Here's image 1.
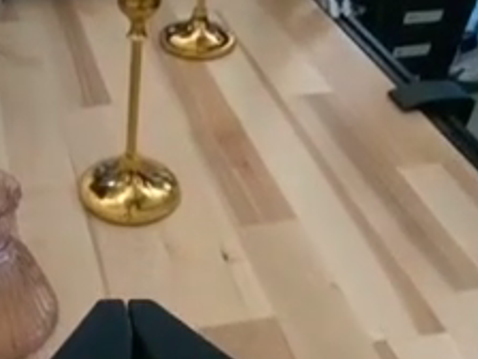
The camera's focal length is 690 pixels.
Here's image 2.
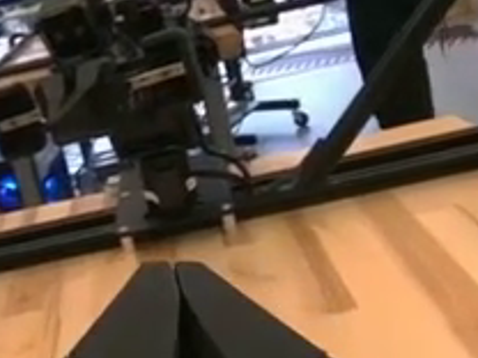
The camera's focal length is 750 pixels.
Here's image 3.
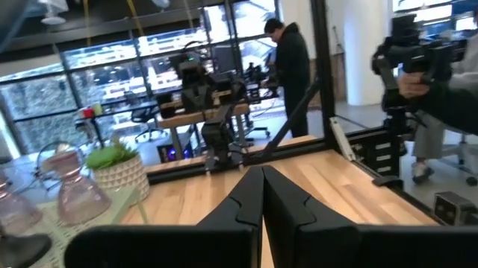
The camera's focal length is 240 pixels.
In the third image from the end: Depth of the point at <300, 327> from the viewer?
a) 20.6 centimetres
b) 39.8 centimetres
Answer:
b
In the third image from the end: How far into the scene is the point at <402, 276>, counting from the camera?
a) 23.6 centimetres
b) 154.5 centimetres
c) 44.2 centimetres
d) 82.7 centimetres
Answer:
c
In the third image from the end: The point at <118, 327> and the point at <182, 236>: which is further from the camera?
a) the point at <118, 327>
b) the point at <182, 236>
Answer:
b
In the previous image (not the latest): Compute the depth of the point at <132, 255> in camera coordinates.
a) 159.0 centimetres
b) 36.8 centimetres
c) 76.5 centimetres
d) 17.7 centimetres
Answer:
c
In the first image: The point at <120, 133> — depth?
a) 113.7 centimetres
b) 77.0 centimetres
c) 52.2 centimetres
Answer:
c
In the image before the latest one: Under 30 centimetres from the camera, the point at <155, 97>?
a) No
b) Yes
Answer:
a
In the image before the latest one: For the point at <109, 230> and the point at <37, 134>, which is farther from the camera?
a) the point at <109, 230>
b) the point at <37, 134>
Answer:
a
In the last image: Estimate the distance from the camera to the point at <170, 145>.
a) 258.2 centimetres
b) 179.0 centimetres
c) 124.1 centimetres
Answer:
a
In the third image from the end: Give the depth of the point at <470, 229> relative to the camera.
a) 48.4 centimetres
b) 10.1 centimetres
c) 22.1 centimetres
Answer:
a
